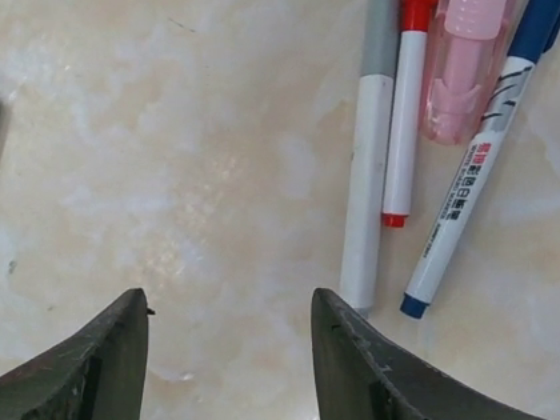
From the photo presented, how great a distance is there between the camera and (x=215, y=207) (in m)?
0.235

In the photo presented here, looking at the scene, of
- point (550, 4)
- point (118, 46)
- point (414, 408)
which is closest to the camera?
point (414, 408)

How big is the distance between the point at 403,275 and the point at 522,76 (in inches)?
3.27

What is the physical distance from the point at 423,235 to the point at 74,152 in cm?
14.8

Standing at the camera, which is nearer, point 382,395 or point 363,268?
point 382,395

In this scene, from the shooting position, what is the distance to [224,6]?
23.0cm

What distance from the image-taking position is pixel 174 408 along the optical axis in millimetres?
243

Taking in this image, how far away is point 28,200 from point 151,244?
60 millimetres

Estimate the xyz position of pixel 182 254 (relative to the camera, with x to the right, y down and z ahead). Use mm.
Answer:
(-41, 18, 238)

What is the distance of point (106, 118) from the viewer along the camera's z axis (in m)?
0.239

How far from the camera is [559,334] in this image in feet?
0.721

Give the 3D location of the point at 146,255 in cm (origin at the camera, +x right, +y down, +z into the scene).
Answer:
(-5.7, 1.9, 24.0)

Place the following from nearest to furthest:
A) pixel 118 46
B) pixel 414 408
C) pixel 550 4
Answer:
pixel 414 408
pixel 550 4
pixel 118 46

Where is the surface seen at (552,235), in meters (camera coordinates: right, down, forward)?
(0.100, 0.009, 0.218)

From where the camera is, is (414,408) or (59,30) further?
(59,30)

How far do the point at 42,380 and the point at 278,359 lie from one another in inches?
6.23

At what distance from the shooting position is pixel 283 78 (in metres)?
0.228

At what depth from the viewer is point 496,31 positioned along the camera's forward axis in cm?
20.5

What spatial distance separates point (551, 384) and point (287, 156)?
132 mm

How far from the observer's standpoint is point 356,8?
0.732 ft

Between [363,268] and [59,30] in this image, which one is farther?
[59,30]

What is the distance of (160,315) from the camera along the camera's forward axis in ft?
0.791

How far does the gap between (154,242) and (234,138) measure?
55 millimetres
